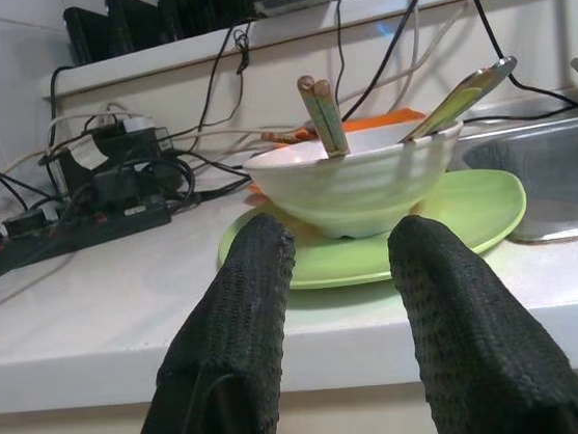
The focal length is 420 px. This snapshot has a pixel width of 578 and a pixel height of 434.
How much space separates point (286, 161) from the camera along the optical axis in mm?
381

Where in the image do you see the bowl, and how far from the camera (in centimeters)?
(353, 183), 25.6 centimeters

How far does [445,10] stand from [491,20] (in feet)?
0.252

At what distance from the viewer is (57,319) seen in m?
0.303

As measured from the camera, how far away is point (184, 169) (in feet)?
1.970

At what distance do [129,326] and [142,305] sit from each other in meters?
0.025

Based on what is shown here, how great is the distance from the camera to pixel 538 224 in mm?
250

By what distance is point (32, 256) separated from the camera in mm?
483

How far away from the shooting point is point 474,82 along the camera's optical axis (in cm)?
20.5

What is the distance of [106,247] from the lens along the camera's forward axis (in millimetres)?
482

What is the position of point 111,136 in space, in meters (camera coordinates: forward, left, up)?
(0.709, 0.295, 0.134)

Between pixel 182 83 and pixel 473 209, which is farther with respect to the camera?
pixel 182 83

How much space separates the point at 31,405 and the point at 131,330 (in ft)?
0.271

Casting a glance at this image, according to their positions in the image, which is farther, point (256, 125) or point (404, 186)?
point (256, 125)

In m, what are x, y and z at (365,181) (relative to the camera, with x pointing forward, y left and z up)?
(0.256, -0.047, 0.022)

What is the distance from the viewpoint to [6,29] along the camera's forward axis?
0.752 meters

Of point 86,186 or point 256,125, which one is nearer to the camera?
point 86,186

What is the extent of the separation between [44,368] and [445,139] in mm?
282
